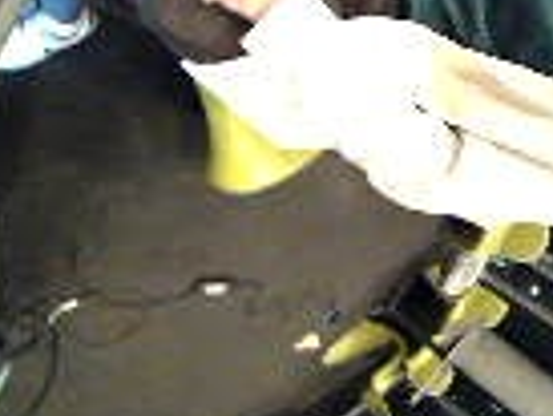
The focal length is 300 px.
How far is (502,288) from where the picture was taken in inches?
110.62

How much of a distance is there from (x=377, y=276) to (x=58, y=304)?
74.46 inches

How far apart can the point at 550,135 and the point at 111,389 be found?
74.67 inches

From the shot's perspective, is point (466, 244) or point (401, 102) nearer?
point (401, 102)

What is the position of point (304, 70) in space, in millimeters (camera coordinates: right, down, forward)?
(29, -146, 302)

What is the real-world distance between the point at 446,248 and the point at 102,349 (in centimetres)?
280.4

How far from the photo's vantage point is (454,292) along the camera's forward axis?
292.2 cm

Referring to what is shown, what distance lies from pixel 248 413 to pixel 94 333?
5.377 feet

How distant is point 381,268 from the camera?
207.7 centimetres

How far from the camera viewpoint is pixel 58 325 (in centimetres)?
102.6

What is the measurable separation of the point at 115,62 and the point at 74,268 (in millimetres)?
697

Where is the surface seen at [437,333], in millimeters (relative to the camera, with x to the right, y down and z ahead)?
(1465, 1217, 2540)

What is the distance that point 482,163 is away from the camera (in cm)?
30.7

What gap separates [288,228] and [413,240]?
1.25 meters

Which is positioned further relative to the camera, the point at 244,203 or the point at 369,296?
the point at 369,296

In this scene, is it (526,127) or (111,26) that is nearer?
(526,127)

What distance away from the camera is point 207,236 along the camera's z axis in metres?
1.17

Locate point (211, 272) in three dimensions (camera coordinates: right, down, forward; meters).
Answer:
(-0.272, 0.275, 1.279)

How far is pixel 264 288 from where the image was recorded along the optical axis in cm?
151.2

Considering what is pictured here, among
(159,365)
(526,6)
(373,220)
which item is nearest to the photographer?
(526,6)

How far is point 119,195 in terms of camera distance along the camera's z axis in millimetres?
916

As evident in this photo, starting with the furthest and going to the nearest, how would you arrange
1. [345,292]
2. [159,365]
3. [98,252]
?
[345,292]
[159,365]
[98,252]

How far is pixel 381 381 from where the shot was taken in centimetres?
207.9
